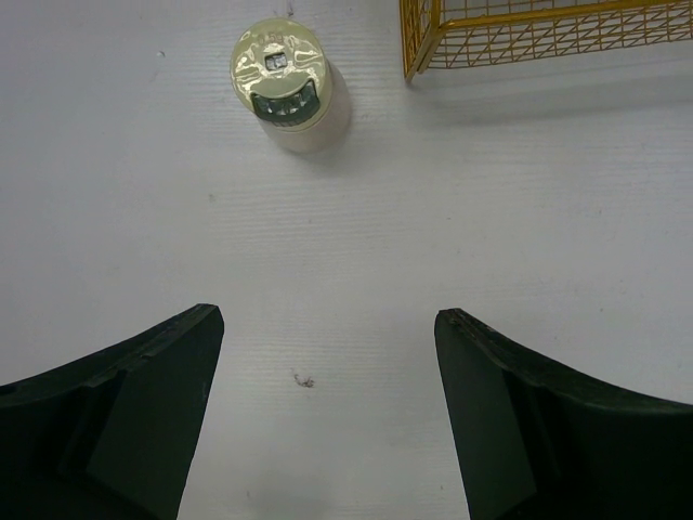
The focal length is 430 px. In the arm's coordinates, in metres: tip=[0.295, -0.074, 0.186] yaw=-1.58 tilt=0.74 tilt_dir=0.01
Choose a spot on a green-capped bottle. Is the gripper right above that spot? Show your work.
Green-capped bottle: pixel (279, 70)
Where the gripper would land: (338, 256)
Error right in the picture ≈ -0.026 m
Error up in the picture ≈ 0.101 m
Picture right, in the arm's axes = (cos(yaw), sin(yaw)) = (cos(-1.58), sin(-1.58)) = (-0.009, -1.000)
Picture up, in the arm's axes = (-sin(yaw), cos(yaw)) = (1.000, -0.009)
Move = error right × picture right + error up × picture up = -0.026 × (-0.009, -1.000) + 0.101 × (1.000, -0.009) = (0.101, 0.025) m
Target = tip + move = (0.295, -0.074) + (0.101, 0.025) = (0.396, -0.049) m
Length of the move = √(0.101² + 0.025²) = 0.104 m
Lined up (within 0.02 m)? 0.104 ≥ 0.02, so no
